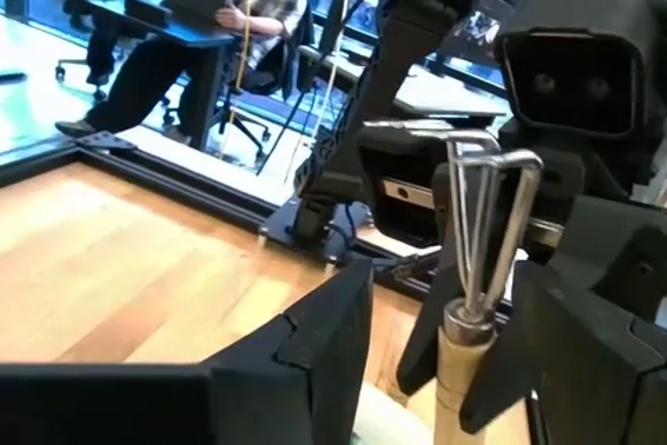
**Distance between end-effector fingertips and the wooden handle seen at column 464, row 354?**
About 2.8 cm

